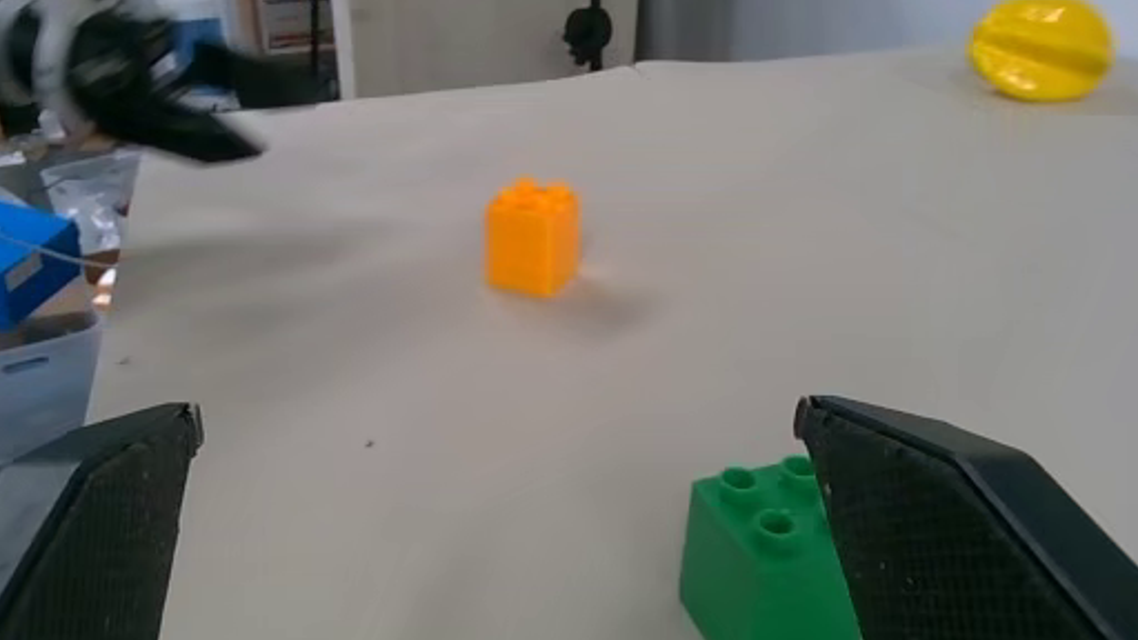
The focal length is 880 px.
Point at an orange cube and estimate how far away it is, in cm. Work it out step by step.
Location: (532, 221)
Opposite edges: (533, 181), (533, 294)
Size in the image = 294 - 181 = 113 px
Physical size ≈ 4.8 cm
Depth = focal length × physical size / size in the image = 880 × 4.8 / 113 = 37.4 cm
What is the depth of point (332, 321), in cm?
36.0
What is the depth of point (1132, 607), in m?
0.060
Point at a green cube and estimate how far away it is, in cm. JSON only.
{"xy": [765, 596], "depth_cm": 18.0}
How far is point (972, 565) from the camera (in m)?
0.071
